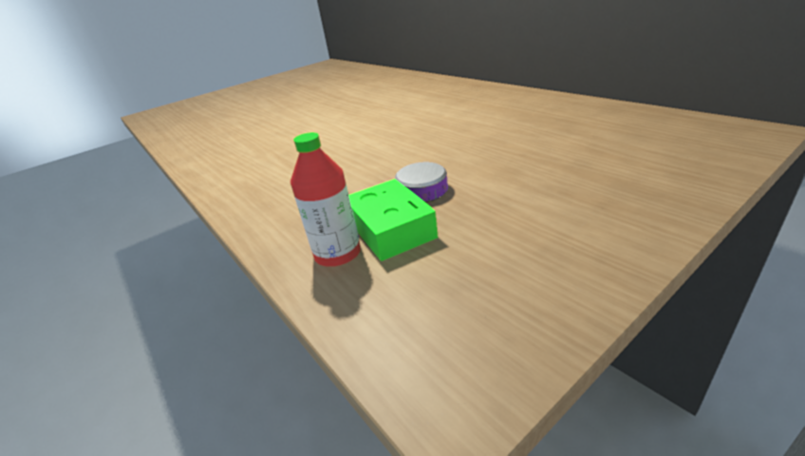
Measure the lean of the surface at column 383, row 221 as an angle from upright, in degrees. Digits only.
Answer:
90
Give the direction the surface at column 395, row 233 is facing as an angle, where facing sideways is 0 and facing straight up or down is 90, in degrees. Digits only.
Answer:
1
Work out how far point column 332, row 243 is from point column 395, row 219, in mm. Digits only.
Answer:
86
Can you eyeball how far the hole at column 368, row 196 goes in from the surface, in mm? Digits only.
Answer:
4
